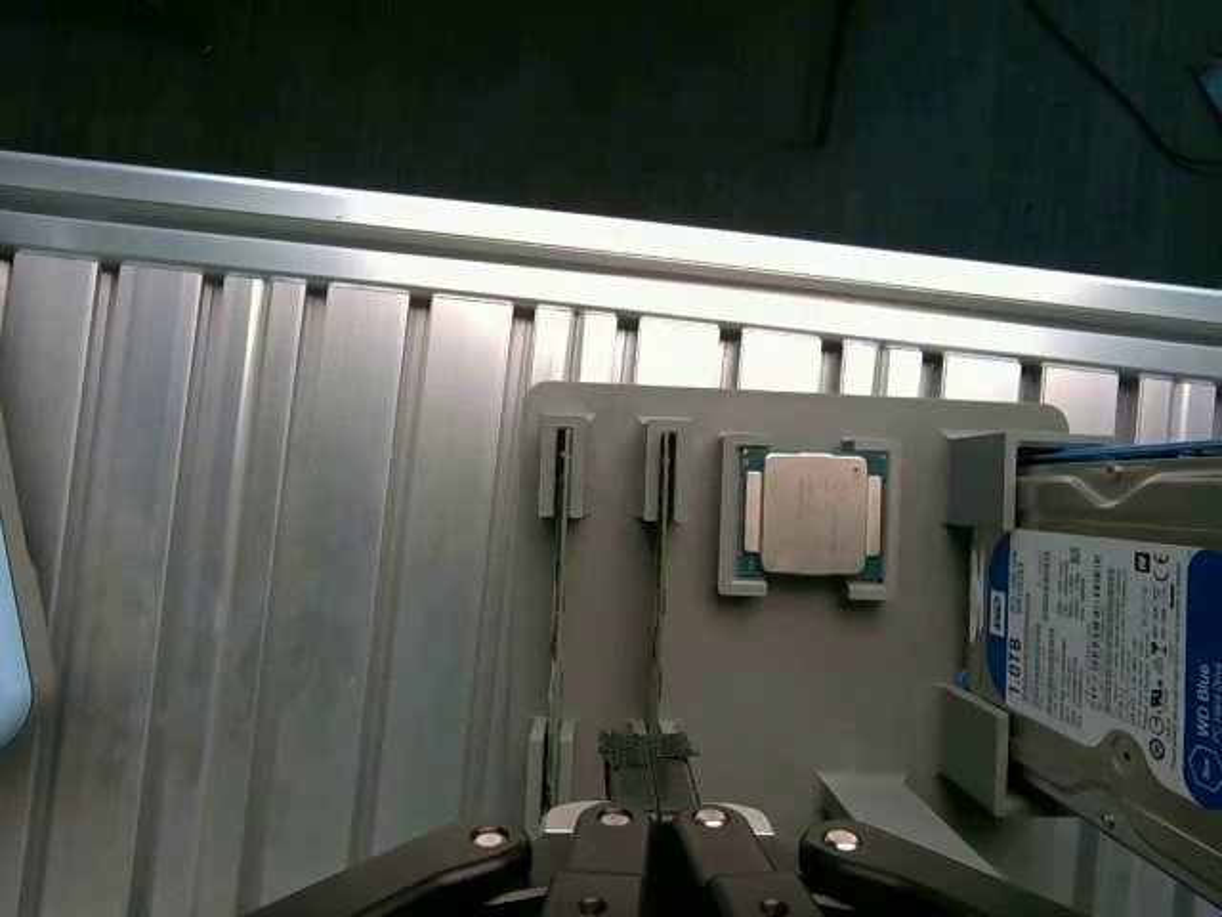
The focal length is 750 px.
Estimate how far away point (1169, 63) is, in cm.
122.2
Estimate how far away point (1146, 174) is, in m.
1.204
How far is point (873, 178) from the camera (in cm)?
117.2
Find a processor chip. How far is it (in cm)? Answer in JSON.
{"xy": [816, 491], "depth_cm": 26.7}
